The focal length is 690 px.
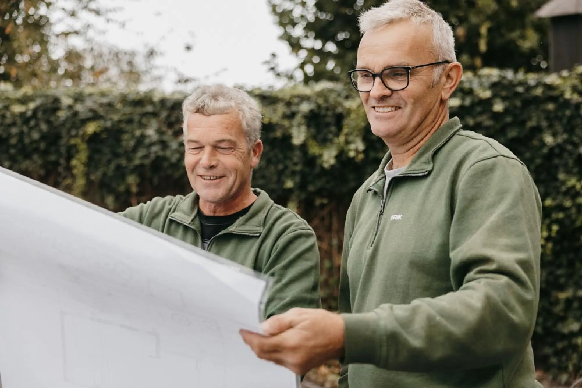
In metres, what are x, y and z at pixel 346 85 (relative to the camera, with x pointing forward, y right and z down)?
(6.00, 0.49, -0.95)

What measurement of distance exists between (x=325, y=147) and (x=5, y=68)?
5.99m

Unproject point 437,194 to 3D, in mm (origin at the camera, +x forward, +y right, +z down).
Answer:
(1759, 376, 0)

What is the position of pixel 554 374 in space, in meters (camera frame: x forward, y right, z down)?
(5.68, 2.19, 1.49)

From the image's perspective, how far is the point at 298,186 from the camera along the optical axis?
6.05 m

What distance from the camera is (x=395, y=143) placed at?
2.04 m

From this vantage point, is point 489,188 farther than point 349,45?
No

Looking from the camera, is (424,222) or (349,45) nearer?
(424,222)

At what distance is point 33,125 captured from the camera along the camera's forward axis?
22.0 ft

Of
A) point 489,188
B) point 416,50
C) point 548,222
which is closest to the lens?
point 489,188

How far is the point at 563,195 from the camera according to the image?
17.7 feet

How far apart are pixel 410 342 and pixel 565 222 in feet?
14.6

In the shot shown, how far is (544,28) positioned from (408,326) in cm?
1031

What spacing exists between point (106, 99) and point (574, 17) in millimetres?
4525

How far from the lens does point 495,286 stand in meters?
1.42

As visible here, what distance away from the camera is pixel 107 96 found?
21.6 feet

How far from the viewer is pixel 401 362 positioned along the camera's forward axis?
139cm

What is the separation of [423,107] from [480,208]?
1.54 feet

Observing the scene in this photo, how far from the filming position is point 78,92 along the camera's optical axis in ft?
21.9

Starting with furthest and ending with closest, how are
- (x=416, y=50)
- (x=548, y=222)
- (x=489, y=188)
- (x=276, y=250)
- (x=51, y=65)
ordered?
1. (x=51, y=65)
2. (x=548, y=222)
3. (x=276, y=250)
4. (x=416, y=50)
5. (x=489, y=188)

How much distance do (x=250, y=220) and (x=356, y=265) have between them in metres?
0.51

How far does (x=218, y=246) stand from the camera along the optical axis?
95.9 inches

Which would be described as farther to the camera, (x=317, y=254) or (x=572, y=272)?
(x=572, y=272)
